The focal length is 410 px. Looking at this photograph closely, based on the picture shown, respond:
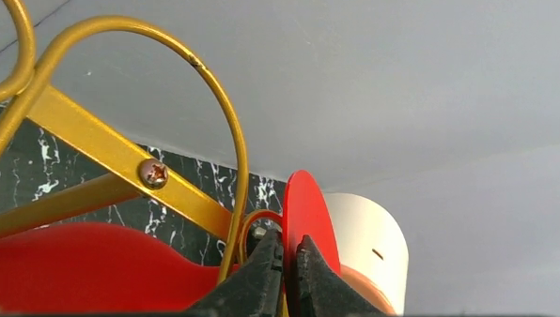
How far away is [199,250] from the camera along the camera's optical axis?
60.2 centimetres

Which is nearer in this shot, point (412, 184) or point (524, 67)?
point (524, 67)

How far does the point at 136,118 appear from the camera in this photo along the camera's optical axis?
510mm

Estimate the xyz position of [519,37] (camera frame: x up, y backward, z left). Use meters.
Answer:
(0.132, -0.437, -0.260)

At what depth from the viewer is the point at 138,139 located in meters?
0.56

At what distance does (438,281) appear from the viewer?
0.86 meters

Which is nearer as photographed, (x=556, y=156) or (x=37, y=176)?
(x=37, y=176)

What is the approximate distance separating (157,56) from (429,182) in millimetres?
709

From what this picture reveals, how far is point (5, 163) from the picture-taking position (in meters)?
0.41

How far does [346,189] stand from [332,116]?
45.2 centimetres

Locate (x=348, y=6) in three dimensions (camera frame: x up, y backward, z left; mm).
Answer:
(134, -366, -61)

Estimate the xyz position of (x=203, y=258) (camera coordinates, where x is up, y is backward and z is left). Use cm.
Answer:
(-15.0, -60.4, 11.4)

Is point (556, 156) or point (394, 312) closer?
point (394, 312)

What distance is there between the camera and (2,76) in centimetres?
40.4

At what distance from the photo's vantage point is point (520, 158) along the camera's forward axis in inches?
32.65

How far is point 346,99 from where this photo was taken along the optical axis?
53.9 centimetres

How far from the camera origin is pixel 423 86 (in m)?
0.53

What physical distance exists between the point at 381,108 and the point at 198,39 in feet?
0.96

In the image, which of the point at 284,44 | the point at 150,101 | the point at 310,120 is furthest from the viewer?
the point at 310,120

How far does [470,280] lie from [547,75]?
1.580ft

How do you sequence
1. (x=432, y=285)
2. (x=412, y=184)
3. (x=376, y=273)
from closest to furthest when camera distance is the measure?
(x=376, y=273) < (x=432, y=285) < (x=412, y=184)

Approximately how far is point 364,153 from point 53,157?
0.50 metres

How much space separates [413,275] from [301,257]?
2.854 feet
